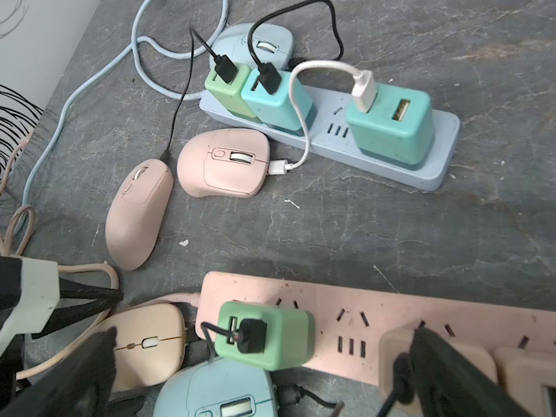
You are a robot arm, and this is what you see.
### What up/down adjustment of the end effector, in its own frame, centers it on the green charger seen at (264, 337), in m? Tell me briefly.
Go 0.048 m down.

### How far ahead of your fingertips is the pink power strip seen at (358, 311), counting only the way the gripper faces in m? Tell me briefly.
0.064 m forward.

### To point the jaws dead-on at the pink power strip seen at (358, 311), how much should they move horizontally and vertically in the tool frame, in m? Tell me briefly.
Move the gripper 0.053 m right and 0.061 m down.

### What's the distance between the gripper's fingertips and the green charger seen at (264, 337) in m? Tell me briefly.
Distance is 0.061 m.

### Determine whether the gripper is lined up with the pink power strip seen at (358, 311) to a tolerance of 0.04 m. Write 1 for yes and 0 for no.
0

